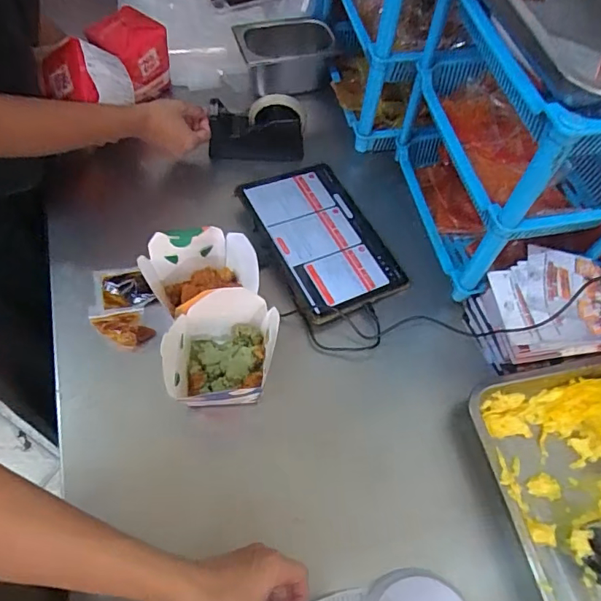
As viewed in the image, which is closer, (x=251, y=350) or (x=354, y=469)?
(x=251, y=350)

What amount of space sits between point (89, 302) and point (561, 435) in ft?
2.089

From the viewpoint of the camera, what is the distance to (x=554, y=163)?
1.482 ft

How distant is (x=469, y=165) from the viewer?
650mm

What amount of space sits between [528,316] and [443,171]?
1.012 ft

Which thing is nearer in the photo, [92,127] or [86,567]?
[86,567]

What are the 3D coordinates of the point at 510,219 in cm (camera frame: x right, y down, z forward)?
(22.8, -8.8, 52.9)

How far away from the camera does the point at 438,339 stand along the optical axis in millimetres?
742

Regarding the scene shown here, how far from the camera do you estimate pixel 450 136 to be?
67.1 centimetres

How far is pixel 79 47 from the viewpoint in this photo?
2.082 ft

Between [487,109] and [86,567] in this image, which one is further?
[487,109]

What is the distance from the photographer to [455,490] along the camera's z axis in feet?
2.160

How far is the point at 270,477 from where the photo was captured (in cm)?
71.9

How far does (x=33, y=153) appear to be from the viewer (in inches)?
23.35

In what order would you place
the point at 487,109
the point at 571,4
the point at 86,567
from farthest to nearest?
the point at 487,109 → the point at 571,4 → the point at 86,567

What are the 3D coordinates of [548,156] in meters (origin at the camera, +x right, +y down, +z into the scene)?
(0.228, -0.132, 0.446)

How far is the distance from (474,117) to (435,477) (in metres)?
0.496

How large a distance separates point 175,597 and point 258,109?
0.646 m

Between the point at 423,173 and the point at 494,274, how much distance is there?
24.5 centimetres

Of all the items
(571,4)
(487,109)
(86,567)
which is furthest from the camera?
(487,109)

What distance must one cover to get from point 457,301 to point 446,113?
0.261 metres

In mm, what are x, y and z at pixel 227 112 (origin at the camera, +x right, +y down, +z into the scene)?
(-116, -297, 768)

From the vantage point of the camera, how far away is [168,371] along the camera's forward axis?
21.60 inches
